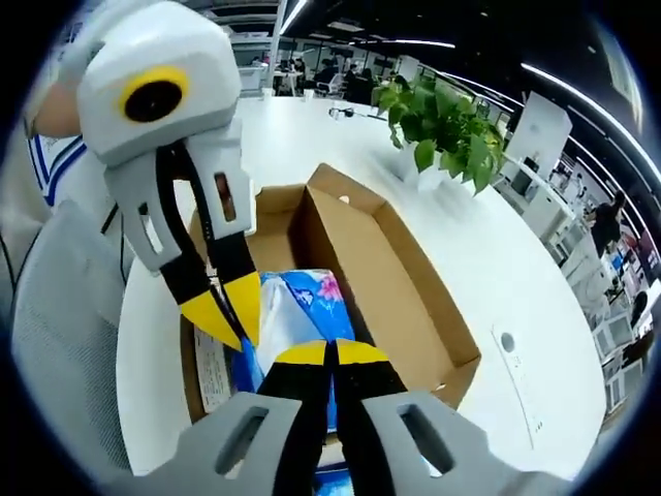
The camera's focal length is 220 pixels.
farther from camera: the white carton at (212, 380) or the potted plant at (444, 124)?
potted plant
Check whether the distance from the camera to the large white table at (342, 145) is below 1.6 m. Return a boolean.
True
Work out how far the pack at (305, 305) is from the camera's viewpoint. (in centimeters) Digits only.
14.2
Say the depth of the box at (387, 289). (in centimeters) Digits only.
24.2
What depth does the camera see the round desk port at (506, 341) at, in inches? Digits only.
10.3
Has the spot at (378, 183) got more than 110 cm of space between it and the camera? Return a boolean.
False
